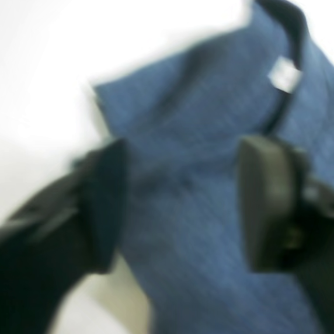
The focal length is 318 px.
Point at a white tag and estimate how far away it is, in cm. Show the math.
Position in the image: (283, 74)
Endpoints: (272, 67), (297, 82)
Span in the image = √((297 − 272)² + (82 − 67)²) = 29 px
True span ≈ 1.9 cm
Depth = focal length × true span / span in the image = 318 × 1.9 / 29 = 20.8 cm
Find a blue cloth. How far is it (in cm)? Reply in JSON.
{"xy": [219, 138], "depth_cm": 20.2}
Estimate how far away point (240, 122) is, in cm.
20.4
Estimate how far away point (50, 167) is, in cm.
20.6
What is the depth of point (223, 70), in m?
0.20
